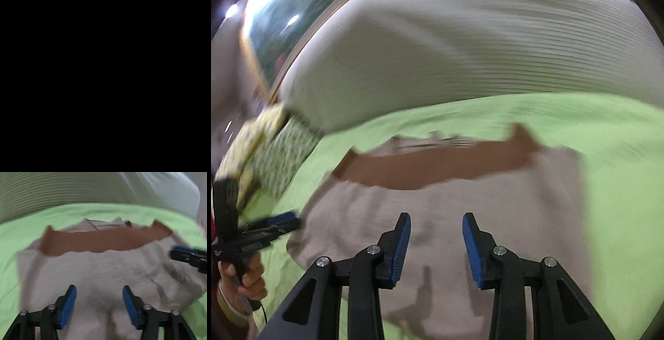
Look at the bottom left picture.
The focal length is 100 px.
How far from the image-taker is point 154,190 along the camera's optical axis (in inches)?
14.63

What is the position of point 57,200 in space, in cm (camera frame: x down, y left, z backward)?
(-19.6, 15.5, -29.1)

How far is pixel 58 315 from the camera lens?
0.211ft

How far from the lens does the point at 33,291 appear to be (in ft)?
0.483

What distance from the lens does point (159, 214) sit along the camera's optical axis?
1.352ft

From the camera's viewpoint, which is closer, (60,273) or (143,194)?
(60,273)

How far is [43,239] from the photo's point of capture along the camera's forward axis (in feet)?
0.694

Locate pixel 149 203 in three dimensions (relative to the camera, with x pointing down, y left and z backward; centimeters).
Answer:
(-25.7, -22.4, -41.6)

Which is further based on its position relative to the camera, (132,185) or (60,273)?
(132,185)

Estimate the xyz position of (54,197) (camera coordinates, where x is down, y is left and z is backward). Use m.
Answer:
(-0.202, 0.165, -0.279)

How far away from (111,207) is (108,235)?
0.168 metres

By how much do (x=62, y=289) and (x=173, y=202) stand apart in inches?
26.29

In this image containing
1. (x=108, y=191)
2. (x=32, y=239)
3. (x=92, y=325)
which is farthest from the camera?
(x=108, y=191)

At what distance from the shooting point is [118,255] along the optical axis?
213 mm

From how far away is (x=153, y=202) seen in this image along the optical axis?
1.367 ft

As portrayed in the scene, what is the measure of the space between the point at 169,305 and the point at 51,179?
0.453 metres

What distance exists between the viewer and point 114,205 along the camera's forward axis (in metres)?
0.372

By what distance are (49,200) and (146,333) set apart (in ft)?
1.301

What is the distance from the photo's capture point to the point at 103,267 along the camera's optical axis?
0.615ft

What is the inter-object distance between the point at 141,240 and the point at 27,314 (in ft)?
0.884

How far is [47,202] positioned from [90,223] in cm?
18.2

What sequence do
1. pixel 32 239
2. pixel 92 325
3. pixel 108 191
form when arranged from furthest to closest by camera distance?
pixel 108 191
pixel 32 239
pixel 92 325

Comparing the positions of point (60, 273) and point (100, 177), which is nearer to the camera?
point (60, 273)
